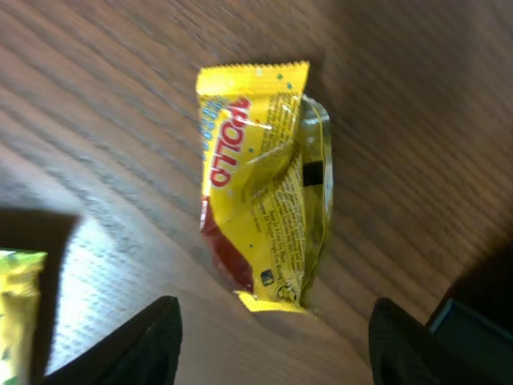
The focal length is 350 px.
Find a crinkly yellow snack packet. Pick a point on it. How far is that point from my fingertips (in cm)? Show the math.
Where the fingertips would meet: at (269, 316), depth ≈ 9.5 cm
Crinkly yellow snack packet: at (266, 183), depth ≈ 13.5 cm
Forward = object depth − fingertip depth = 13.5 − 9.5 = 4.0 cm
Right of the fingertips ≈ -0.2 cm
Down from the fingertips ≈ -3.8 cm
Total distance = √(forward² + right² + down²) = √(4.0² + (-0.2)² + (-3.8)²) = 5.5 cm
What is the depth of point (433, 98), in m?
0.175
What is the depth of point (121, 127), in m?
0.149
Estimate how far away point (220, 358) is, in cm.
17.4
